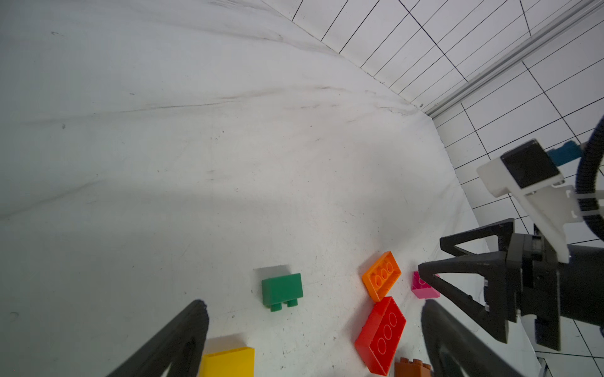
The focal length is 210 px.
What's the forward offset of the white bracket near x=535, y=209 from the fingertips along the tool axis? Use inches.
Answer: 3.4
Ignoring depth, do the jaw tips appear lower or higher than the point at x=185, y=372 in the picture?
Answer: higher
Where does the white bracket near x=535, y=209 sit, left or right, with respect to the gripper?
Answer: right
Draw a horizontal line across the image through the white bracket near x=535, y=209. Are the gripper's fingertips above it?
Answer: no
